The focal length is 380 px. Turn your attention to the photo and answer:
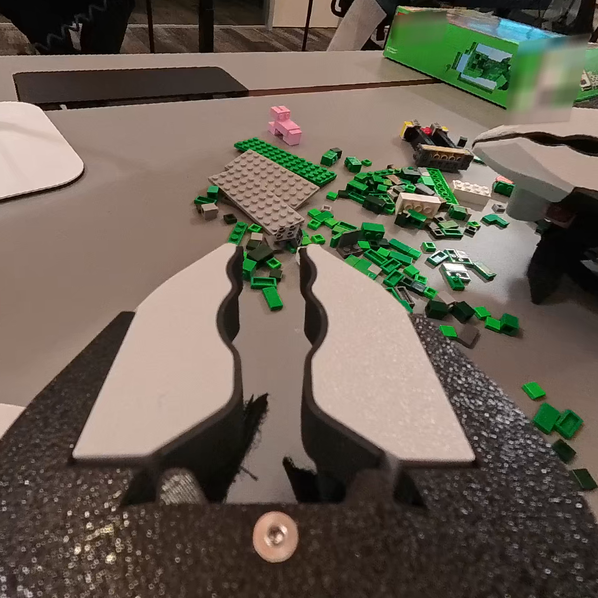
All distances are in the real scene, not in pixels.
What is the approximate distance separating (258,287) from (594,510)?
187 millimetres

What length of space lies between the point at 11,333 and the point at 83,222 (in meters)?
0.095

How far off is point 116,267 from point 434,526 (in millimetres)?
219

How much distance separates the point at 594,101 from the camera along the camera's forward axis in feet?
0.746

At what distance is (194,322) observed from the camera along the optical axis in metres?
0.090

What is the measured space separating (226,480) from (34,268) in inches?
6.47

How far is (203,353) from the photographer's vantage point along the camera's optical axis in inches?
3.23

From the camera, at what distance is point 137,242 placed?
0.784 ft

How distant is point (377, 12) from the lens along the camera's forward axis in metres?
2.443

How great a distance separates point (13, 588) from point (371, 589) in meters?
0.043

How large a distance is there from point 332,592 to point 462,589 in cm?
1.6

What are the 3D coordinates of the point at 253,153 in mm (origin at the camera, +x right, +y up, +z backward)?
(-43, 132, -327)

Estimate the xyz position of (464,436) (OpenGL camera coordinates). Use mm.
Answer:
(29, -24, -71)

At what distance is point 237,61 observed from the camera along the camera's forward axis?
1.749ft

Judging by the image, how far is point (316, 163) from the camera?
13.93 inches

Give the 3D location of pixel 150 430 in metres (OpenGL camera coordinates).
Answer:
(-0.027, -0.023, -0.067)

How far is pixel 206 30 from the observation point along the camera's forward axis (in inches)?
68.16

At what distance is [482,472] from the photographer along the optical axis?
0.065 meters
